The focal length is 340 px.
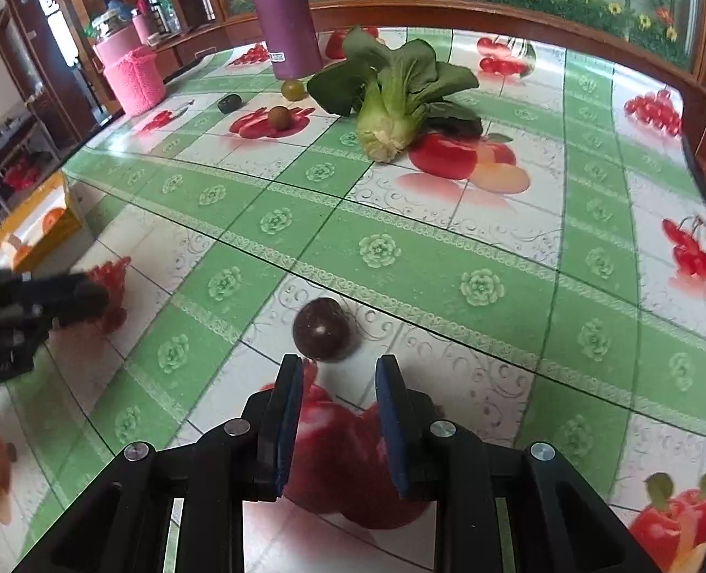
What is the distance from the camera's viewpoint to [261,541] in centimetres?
10.5

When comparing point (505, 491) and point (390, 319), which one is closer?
point (505, 491)

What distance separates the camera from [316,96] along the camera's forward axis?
0.754ft

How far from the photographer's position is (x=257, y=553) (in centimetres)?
10.2

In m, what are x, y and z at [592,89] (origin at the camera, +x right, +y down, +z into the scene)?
(0.261, -0.207, 0.244)

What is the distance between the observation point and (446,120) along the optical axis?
0.215 m

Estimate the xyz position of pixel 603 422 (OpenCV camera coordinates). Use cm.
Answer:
(11.5, 6.2, 11.1)

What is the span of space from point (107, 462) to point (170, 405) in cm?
5.5

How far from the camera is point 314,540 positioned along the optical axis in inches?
4.12

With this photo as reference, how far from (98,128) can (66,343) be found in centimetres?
44.5

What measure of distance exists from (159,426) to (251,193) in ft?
0.532

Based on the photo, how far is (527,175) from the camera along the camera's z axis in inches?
7.97

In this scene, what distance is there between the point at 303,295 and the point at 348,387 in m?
0.054

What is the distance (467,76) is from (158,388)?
0.291 m

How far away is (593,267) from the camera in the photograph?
0.156 meters

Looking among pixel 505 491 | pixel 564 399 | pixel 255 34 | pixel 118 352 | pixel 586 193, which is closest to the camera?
pixel 505 491

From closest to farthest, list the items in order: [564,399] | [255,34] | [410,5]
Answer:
[564,399], [410,5], [255,34]

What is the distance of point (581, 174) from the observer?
199 millimetres

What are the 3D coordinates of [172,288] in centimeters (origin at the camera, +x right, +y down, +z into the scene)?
(-10.9, 0.2, 18.3)

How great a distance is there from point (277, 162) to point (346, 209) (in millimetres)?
82

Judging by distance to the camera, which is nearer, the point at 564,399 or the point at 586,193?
the point at 564,399

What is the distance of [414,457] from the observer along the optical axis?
71 millimetres
